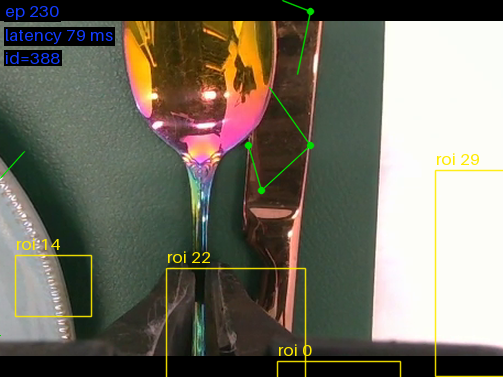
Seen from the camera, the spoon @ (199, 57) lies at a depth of 0.109 m.
